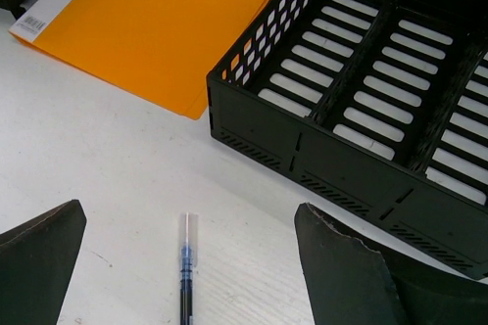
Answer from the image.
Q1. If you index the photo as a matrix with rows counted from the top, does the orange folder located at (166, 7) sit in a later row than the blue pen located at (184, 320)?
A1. no

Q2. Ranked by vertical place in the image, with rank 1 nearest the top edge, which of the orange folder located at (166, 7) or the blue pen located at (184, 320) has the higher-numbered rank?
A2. the blue pen

